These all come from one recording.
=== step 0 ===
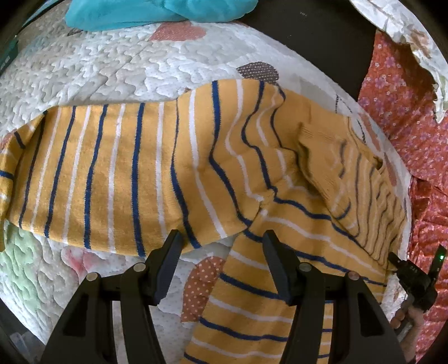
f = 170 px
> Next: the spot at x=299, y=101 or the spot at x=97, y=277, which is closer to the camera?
The spot at x=97, y=277
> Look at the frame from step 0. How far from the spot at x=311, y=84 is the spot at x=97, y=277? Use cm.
~36.6 cm
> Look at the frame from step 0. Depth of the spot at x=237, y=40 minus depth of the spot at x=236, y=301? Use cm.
~9.8 cm
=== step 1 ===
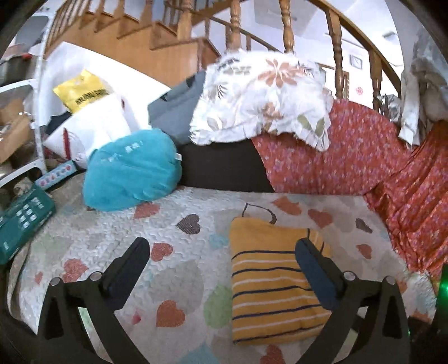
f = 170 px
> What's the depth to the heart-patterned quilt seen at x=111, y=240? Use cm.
~38.9 cm
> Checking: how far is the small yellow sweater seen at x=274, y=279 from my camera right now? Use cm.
~25.8 cm
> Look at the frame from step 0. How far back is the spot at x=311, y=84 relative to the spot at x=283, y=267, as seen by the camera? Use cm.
~16.2 cm
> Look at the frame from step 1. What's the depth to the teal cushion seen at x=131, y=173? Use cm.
~48.6 cm
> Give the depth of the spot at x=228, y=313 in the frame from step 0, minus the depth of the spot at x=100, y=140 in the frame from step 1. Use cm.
-47.5 cm
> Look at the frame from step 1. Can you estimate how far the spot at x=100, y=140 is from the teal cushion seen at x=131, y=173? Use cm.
~31.0 cm
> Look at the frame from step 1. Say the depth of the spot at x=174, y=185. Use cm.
~58.9 cm
